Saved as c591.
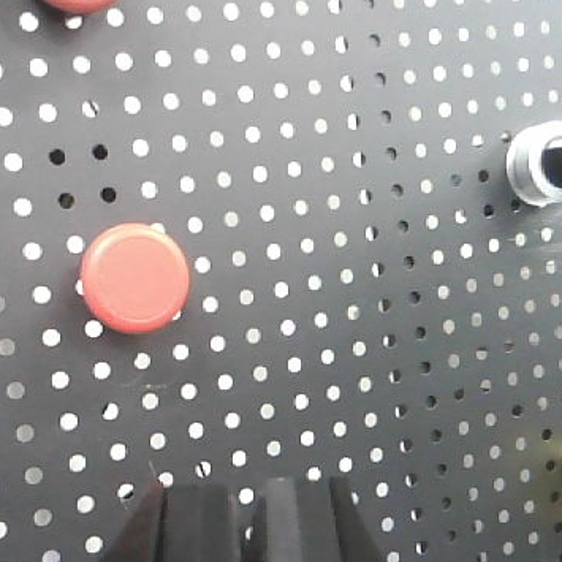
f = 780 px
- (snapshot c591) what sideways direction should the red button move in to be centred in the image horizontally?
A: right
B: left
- A
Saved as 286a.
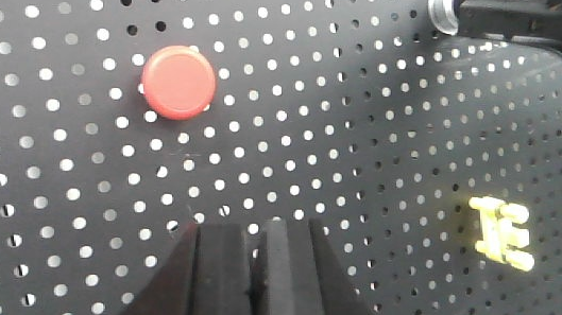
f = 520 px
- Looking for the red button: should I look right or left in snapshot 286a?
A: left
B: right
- A
